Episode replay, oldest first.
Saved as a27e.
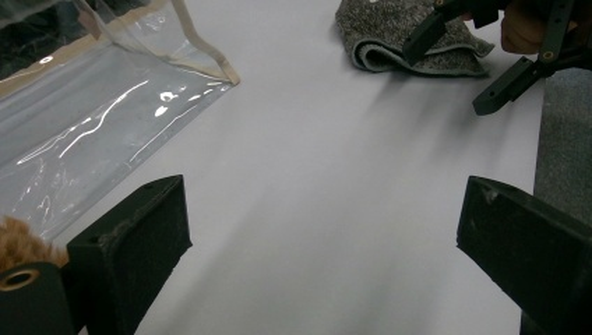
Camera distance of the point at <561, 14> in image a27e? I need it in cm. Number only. 20.1
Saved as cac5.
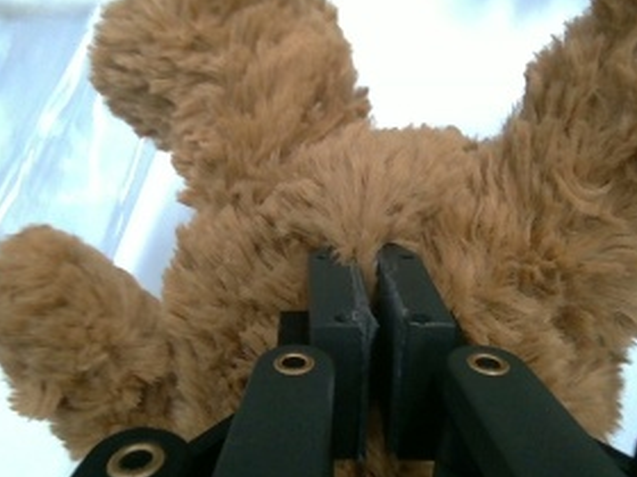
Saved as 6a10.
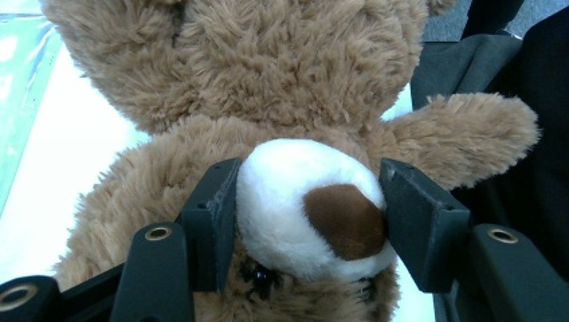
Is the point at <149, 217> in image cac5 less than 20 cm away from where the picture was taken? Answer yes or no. No.
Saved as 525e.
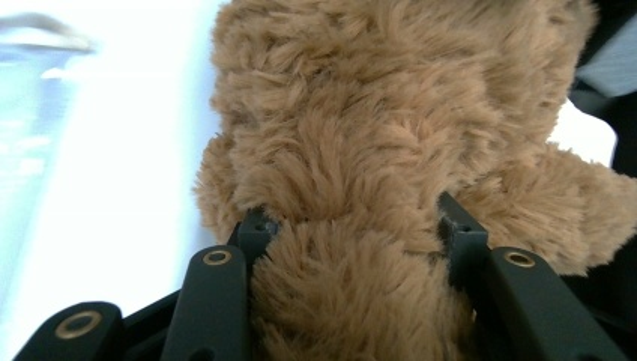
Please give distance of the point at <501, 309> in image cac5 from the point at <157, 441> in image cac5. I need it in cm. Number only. 8.0
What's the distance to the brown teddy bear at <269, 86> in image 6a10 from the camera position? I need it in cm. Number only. 14.1
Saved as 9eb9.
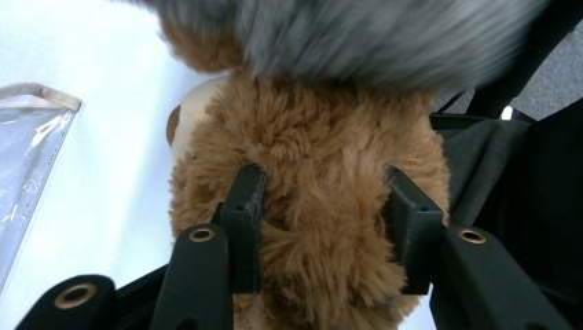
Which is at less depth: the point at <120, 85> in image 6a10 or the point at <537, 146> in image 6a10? point at <120, 85> in image 6a10
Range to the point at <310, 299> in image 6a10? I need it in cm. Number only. 8.9
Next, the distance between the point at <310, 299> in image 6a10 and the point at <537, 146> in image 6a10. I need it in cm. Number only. 23.7
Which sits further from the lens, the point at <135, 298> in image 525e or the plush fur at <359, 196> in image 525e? point at <135, 298> in image 525e
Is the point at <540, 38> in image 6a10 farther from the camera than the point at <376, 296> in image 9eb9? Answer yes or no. Yes.
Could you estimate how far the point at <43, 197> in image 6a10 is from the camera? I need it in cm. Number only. 20.9
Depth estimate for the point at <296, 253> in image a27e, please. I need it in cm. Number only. 20.4
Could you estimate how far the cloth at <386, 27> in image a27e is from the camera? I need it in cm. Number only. 32.1
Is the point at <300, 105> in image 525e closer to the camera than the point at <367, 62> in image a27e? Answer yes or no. Yes.
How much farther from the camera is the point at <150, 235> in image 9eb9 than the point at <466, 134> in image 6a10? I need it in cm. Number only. 7.3
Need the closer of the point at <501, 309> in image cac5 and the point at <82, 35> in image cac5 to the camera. point at <501, 309> in image cac5
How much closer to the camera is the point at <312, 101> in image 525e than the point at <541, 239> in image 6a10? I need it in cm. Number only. 12.1
